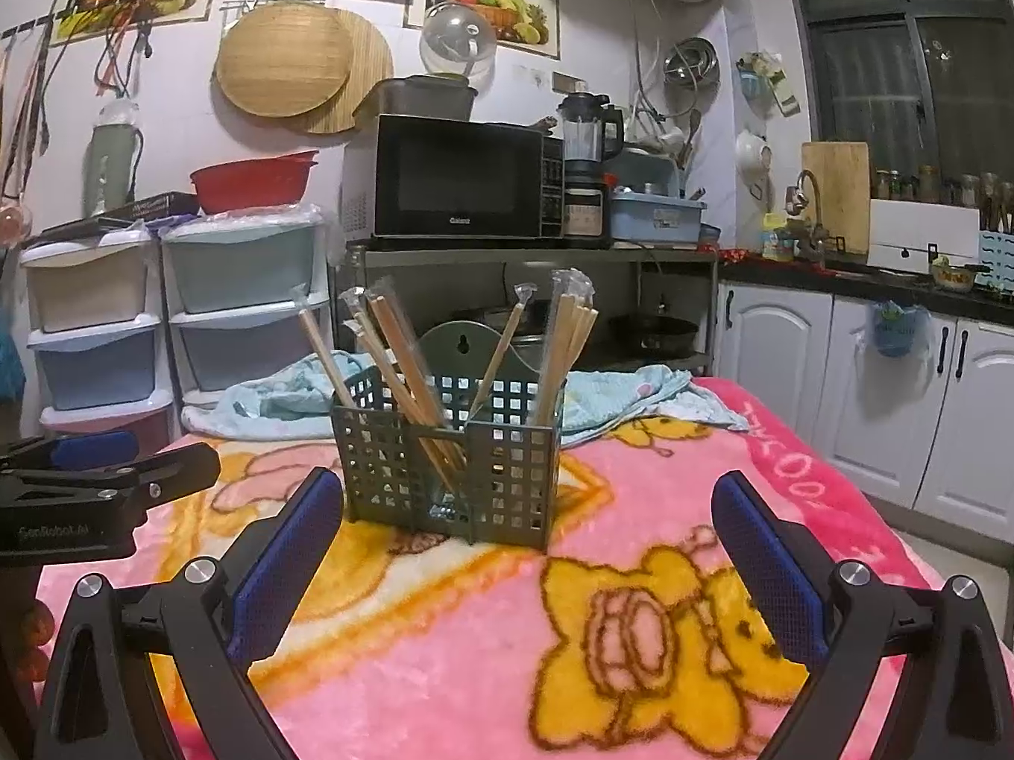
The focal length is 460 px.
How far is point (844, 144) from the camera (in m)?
1.40
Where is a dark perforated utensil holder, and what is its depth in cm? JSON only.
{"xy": [503, 499], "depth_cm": 32.6}
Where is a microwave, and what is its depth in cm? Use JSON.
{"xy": [417, 176], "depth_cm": 86.7}
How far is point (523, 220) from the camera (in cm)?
101.0
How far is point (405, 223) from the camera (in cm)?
87.7
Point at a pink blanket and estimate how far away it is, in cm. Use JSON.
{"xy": [611, 681], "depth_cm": 20.2}
